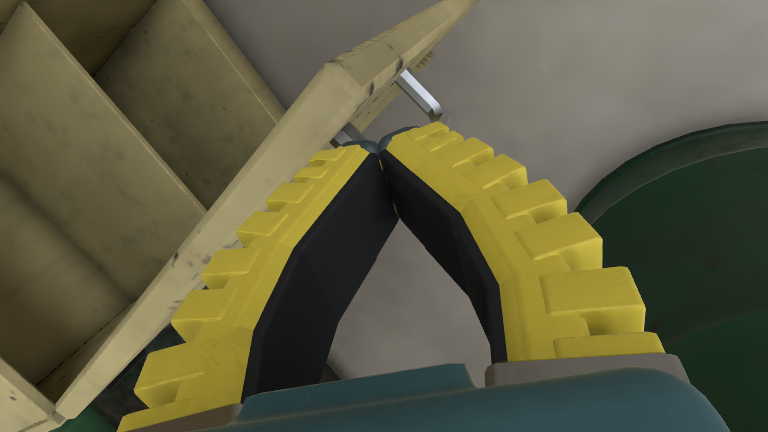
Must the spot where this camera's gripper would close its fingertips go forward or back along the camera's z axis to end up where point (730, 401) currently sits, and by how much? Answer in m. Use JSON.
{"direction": "forward", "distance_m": 0.207}

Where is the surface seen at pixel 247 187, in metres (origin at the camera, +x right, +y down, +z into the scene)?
(-0.062, -0.013, 0.206)

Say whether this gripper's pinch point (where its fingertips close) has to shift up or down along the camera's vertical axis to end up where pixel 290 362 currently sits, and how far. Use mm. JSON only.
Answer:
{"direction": "down", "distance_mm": 41}

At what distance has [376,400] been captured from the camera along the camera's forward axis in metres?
0.056

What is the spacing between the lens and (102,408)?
140.9 cm

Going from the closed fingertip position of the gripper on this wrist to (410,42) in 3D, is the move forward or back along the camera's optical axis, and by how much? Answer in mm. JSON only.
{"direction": "forward", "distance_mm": 106}

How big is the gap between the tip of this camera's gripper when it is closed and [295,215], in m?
0.040

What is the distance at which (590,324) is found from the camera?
6.7 centimetres

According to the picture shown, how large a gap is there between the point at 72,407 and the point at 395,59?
1.232 ft

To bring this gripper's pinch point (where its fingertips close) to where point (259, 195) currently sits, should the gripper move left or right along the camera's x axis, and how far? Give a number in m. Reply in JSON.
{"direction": "left", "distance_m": 0.058}

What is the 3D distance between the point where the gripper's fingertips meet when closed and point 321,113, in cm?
5.4

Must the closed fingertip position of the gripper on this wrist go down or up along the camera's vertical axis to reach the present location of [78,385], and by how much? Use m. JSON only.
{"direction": "down", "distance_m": 0.140}

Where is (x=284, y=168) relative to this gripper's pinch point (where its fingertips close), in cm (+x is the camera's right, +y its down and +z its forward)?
(-4.4, -0.9, 5.5)

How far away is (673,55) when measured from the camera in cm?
64.6

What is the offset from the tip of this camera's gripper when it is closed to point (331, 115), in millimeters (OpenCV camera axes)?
(-22, -28, 37)

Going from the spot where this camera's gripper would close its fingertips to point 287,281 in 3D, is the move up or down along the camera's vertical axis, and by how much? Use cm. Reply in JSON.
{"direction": "down", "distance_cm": 2.5}

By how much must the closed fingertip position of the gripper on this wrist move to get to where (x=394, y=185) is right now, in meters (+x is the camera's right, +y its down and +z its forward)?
(0.001, 0.003, -0.011)

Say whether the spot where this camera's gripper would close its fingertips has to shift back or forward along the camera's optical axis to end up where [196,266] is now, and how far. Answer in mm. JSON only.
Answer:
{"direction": "forward", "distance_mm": 101}

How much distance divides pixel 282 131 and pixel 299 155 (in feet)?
0.039
